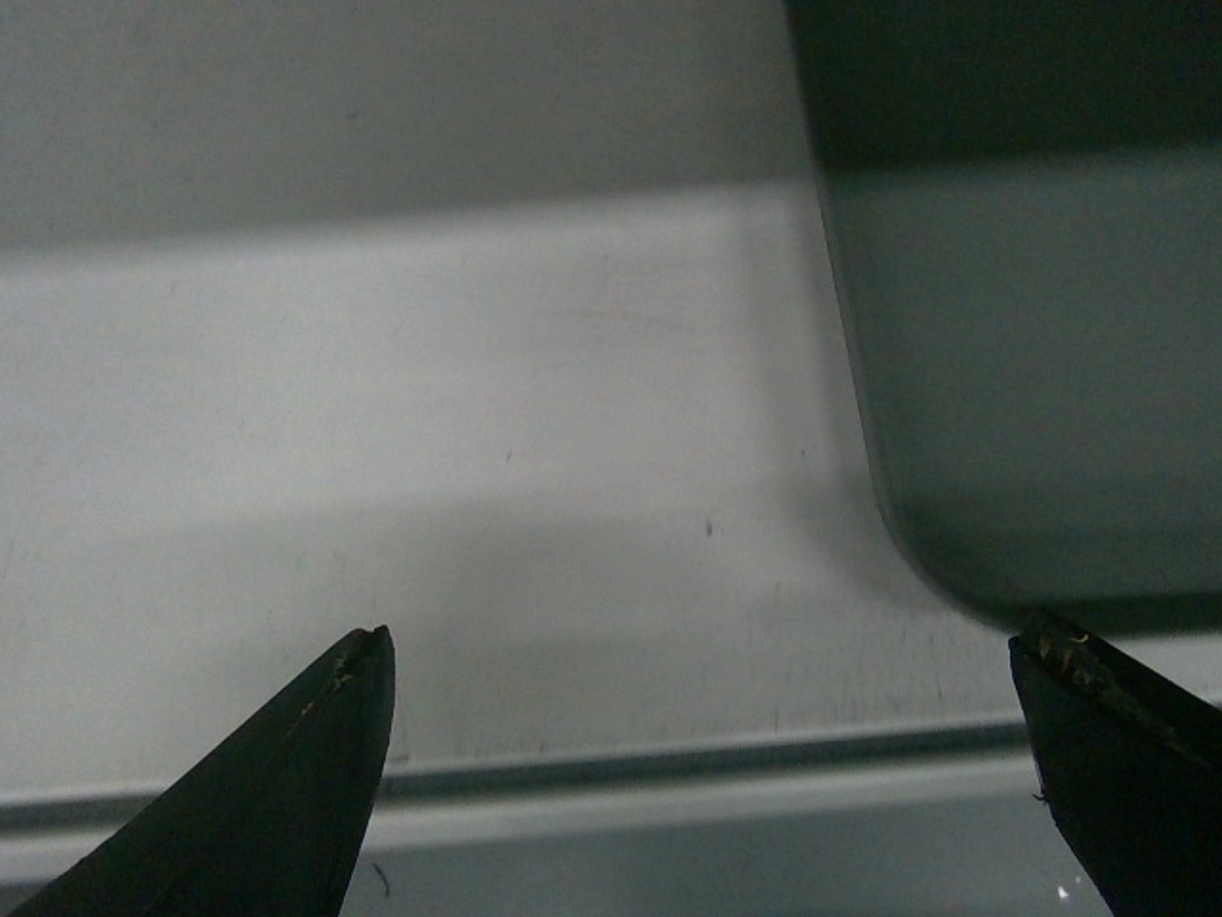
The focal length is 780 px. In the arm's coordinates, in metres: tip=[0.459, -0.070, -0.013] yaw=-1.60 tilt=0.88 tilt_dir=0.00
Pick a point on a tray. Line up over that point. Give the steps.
Tray: at (1032, 325)
Spot straight below the gripper: (690, 679)
Gap right in the picture ≈ 0.078 m
Gap up in the picture ≈ 0.072 m
Picture right, in the arm's axes = (cos(yaw), sin(yaw)) = (cos(-1.60), sin(-1.60)) = (-0.029, -1.000)
Picture up, in the arm's axes = (-sin(yaw), cos(yaw)) = (1.000, -0.029)
Move = gap right · picture right + gap up · picture up = 0.078 · (-0.029, -1.000) + 0.072 · (1.000, -0.029) = (0.070, -0.080) m
New position = tip + move = (0.459, -0.070) + (0.070, -0.080) = (0.529, -0.150) m
Distance to move = √(0.070² + (-0.080)²) = 0.106 m
Already lined up (within 0.02 m)? 0.106 ≥ 0.02, so no
